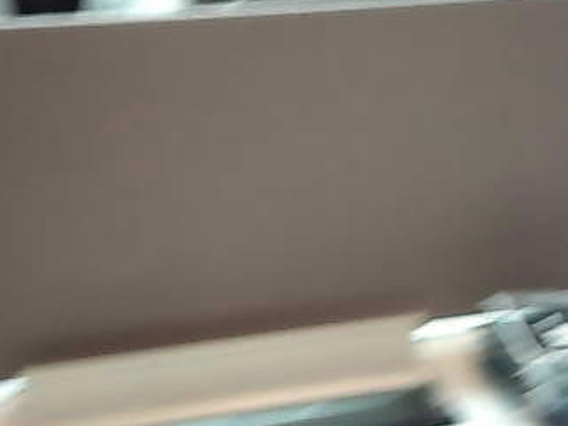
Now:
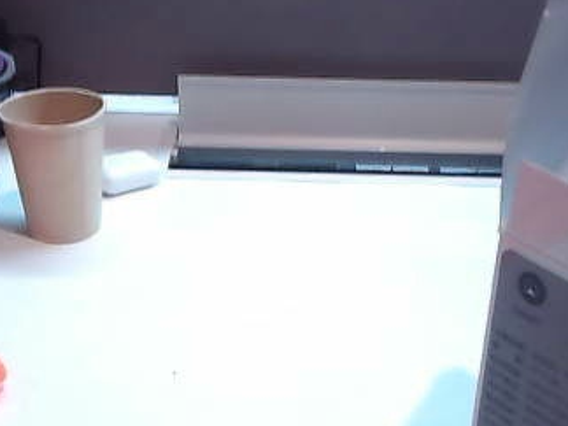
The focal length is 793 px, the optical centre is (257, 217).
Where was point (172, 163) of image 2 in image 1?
out of view
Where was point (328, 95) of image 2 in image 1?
[185, 365]
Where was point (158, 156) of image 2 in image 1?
out of view
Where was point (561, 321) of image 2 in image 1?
out of view
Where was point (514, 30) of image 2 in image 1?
[359, 268]
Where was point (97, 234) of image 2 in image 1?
out of view
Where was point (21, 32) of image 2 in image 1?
out of view
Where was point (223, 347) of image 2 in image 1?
out of view
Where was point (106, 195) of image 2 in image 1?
out of view
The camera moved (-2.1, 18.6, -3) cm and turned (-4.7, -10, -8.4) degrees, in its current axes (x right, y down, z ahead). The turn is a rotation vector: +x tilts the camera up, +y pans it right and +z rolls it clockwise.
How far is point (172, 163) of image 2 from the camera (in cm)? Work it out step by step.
In image 1: out of view, so can't triangulate
Depth by eye ≈ 69.5 cm
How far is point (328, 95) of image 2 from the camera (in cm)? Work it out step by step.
In image 1: (185, 365)
Lens distortion: small
Without the rotation = (185, 365) rotated by (4.7, 10, 8.4) degrees = (308, 297)
Parallax in y = 297 - 95 = 202 px
Pixels from centre = 297 - 217 = 80 px
Depth = (focal length * move down - pixels from centre * move ahead) / parallax = (793 * 18.6 - 80 * (-3)) / 202 = (14749.8 - (-240)) / 202 = 14989.8 / 202 = 74.2 cm
